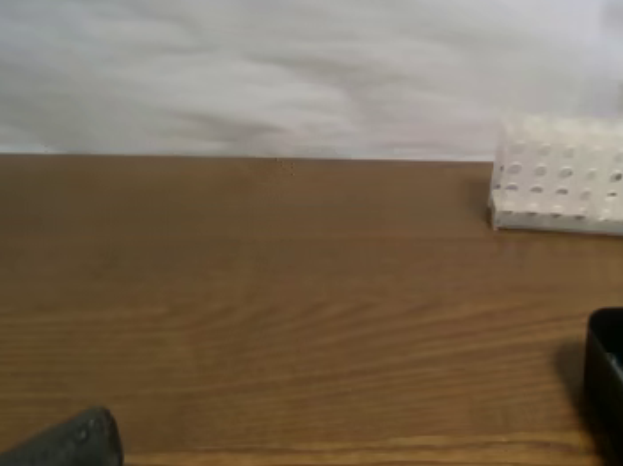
Seen from the camera, pixel (x=281, y=353) lies at a depth of 37.7 centimeters.
From where the picture was taken, pixel (x=343, y=314) is about 41.0 centimeters away.
The distance between the camera and pixel (x=15, y=429) comes out to 33.4 centimeters.
Along the optical axis, pixel (x=325, y=22) lies beyond pixel (x=412, y=355) by 19.9 centimeters.
From the lens, pixel (x=89, y=217) is about 53.4 centimeters away.
Pixel (x=474, y=156) sits 63.3 centimeters from the camera.
